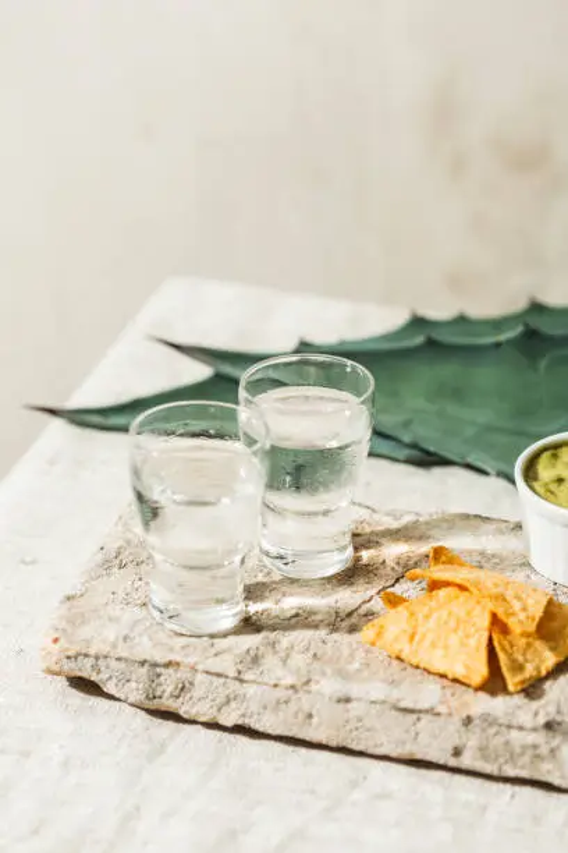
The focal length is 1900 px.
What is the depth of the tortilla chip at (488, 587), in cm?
68.6
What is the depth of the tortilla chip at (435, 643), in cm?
67.6
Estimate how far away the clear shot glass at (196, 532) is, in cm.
69.3
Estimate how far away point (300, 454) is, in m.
0.742
